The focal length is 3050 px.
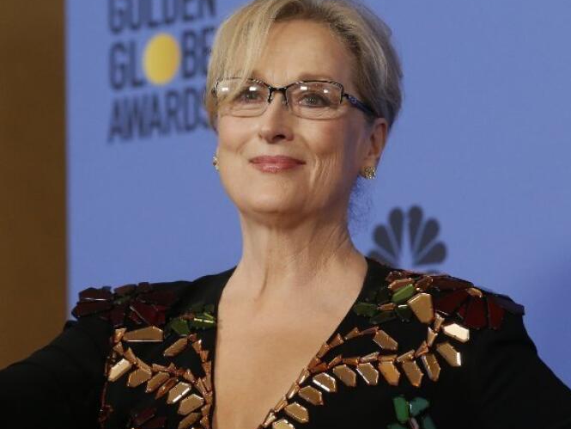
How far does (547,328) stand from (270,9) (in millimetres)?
1444

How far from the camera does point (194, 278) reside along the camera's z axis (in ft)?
23.0

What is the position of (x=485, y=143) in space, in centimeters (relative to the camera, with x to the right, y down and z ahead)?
(40, -14, 615)

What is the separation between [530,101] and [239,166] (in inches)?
59.4

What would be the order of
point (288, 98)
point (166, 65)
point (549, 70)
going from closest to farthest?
point (288, 98), point (549, 70), point (166, 65)

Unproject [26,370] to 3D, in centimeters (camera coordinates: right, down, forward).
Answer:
(-39, 23, 454)

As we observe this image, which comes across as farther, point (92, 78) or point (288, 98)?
point (92, 78)

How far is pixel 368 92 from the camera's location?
4.73 m

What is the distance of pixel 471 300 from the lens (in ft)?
14.8

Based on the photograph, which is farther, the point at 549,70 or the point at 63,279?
the point at 63,279

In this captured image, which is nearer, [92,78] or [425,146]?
[425,146]

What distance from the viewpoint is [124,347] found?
15.3 feet

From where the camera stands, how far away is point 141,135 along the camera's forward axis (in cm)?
732

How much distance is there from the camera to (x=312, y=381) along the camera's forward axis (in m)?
4.42

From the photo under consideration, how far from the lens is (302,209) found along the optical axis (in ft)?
15.2

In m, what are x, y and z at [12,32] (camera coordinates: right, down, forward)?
(-1.02, -0.68, 11.36)

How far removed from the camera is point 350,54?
15.4 feet

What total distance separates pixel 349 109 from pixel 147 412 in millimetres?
579

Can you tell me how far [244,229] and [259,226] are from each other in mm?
70

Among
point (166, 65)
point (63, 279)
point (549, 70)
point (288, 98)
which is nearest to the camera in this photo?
point (288, 98)

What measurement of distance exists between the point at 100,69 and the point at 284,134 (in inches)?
116

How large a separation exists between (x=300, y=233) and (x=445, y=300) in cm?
27

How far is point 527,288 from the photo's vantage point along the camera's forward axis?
5971 mm
